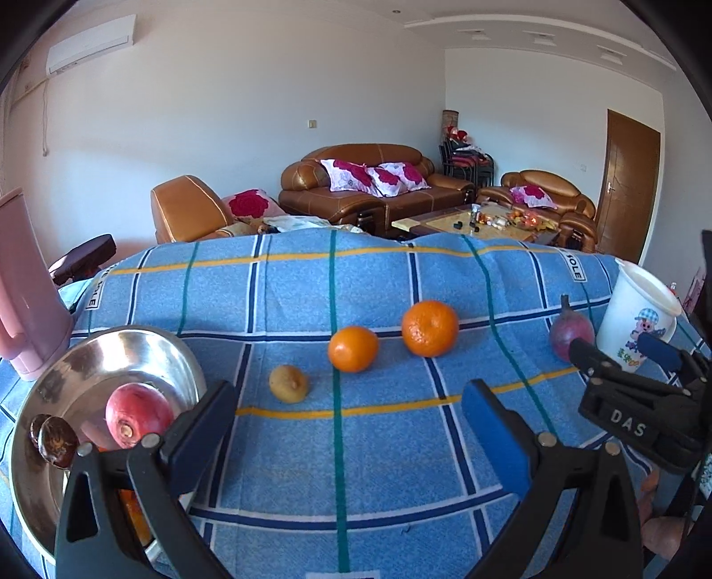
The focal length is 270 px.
The point at (423, 205) and the small brown fruit at pixel (288, 384): which of them is farther from the lens? Format: JSON
=> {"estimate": "point at (423, 205)"}
What is the Euclidean distance between the small brown fruit at pixel (288, 384) and the metal bowl at pixel (147, 351)? (Unit: centimetres) Format: JSON
=> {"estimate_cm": 13.9}
Please tell me the depth of the point at (115, 261) as seen from the camera. (Unit: centimetres) Format: JSON
=> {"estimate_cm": 163.3}
closer to camera: the point at (141, 366) or the point at (359, 522)? Format: JSON
=> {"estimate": "point at (359, 522)"}
